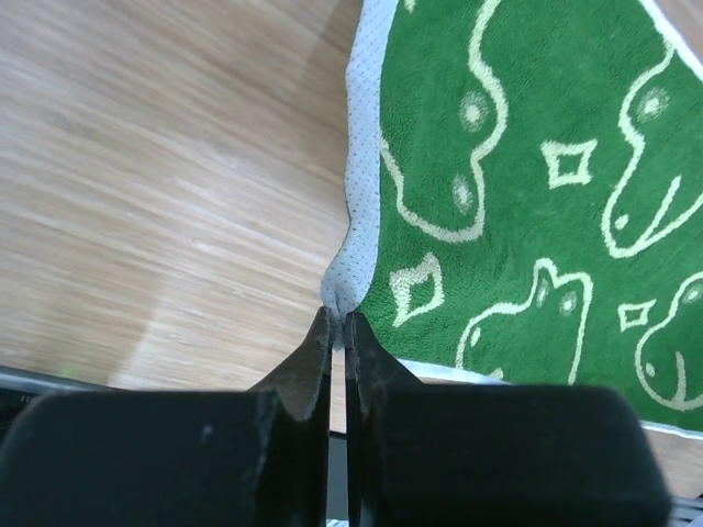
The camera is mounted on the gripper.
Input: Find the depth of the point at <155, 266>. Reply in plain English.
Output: Estimated at 0.237m.
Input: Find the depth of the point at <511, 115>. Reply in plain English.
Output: Estimated at 0.238m.
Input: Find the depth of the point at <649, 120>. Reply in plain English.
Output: Estimated at 0.260m.
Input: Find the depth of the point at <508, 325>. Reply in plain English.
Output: Estimated at 0.321m.
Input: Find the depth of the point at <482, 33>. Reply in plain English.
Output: Estimated at 0.211m.
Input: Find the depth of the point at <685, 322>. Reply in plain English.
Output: Estimated at 0.385m.
